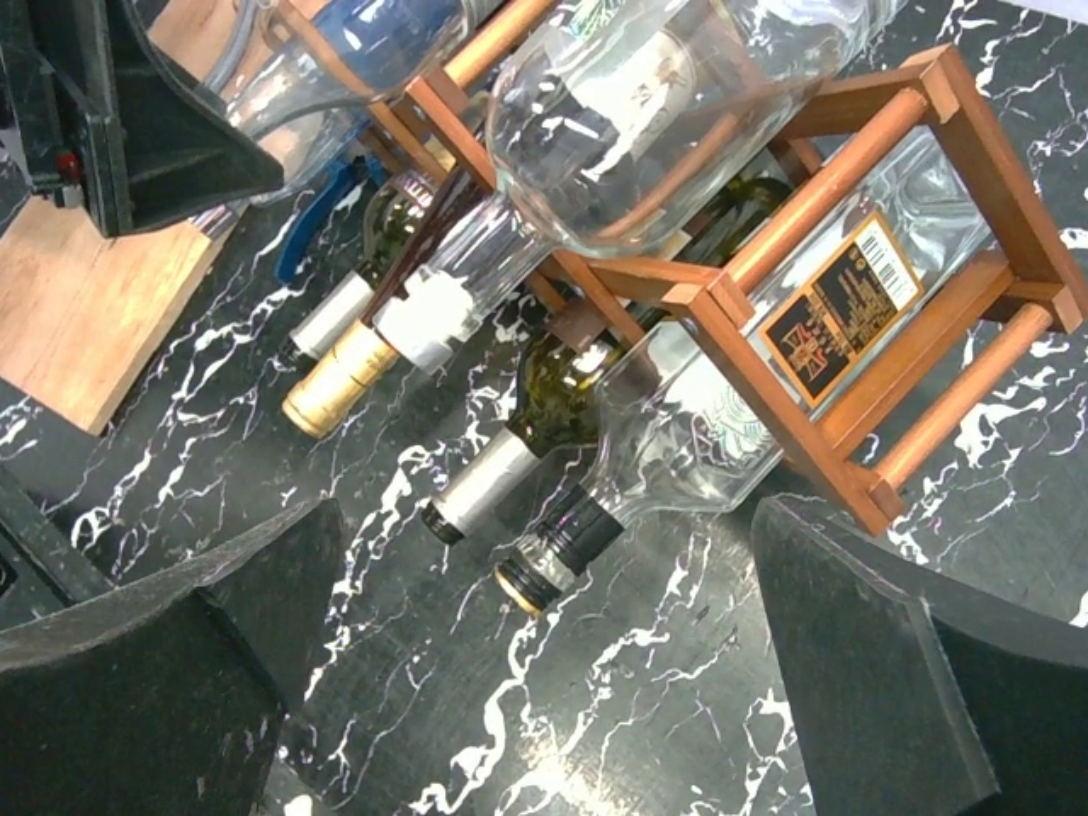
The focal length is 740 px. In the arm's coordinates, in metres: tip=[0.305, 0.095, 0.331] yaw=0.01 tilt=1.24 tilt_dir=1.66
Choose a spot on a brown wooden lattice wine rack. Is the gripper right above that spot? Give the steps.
Brown wooden lattice wine rack: pixel (1024, 191)
Spot straight below the gripper: (672, 625)
Error right in the image ≈ 0.154 m
Error up in the image ≈ 0.133 m
Image right, in the arm's axes = (cos(yaw), sin(yaw)) = (cos(0.01), sin(0.01)) = (1.000, 0.010)
Image up, in the arm's axes = (-sin(yaw), cos(yaw)) = (-0.010, 1.000)
Move = error right × image right + error up × image up = 0.154 × (1.000, 0.010) + 0.133 × (-0.010, 1.000) = (0.153, 0.135) m
Goal = tip + move = (0.305, 0.095) + (0.153, 0.135) = (0.458, 0.230) m
Length of the move = √(0.153² + 0.135²) = 0.204 m
Lined up (within 0.02 m)? 0.204 ≥ 0.02, so no
